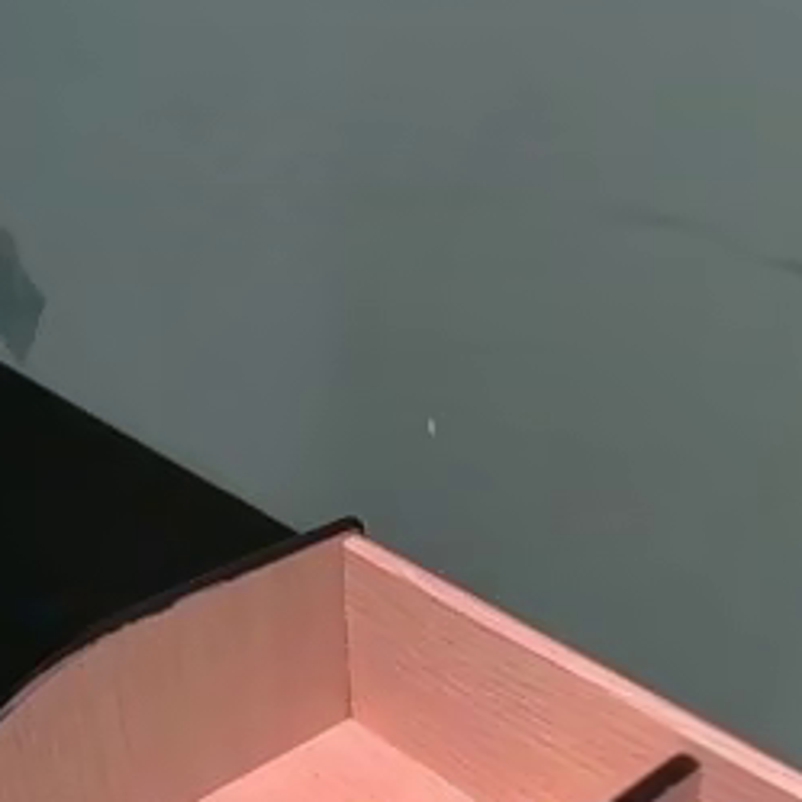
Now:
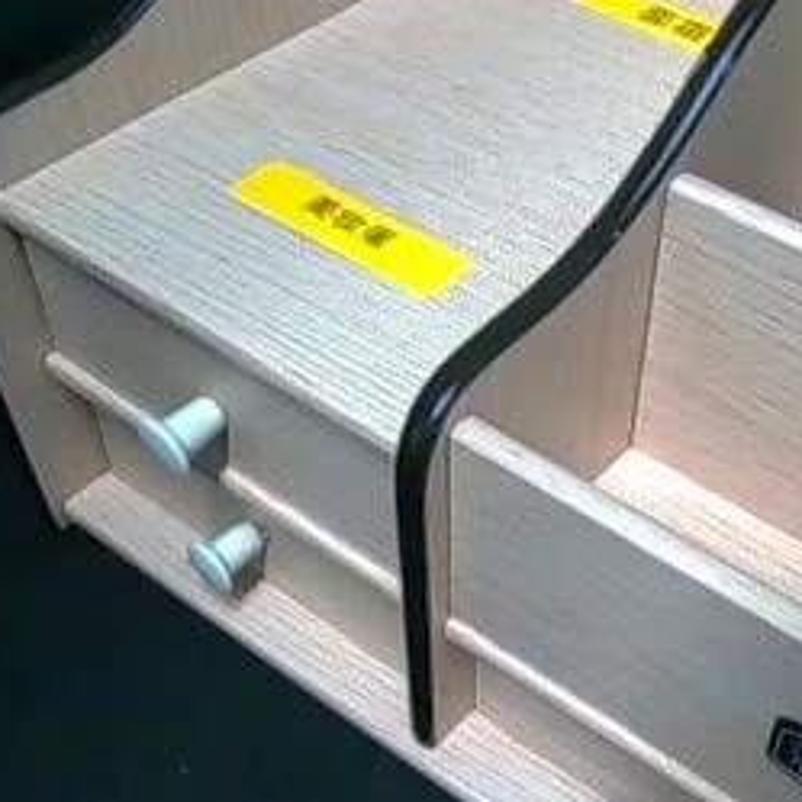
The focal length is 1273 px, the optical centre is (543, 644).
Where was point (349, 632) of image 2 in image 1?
out of view
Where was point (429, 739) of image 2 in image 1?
out of view
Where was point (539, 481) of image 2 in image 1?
out of view
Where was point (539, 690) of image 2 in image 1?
out of view
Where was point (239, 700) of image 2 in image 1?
out of view
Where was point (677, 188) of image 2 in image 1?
out of view
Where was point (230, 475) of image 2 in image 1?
out of view
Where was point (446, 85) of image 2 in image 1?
out of view
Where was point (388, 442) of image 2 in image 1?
out of view
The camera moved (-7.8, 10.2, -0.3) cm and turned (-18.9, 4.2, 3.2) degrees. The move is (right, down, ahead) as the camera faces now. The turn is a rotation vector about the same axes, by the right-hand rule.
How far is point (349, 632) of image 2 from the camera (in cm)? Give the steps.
In image 1: out of view, so can't triangulate
Estimated depth ≈ 26.7 cm
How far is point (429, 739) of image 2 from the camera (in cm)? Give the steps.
In image 1: out of view, so can't triangulate
Estimated depth ≈ 25.4 cm
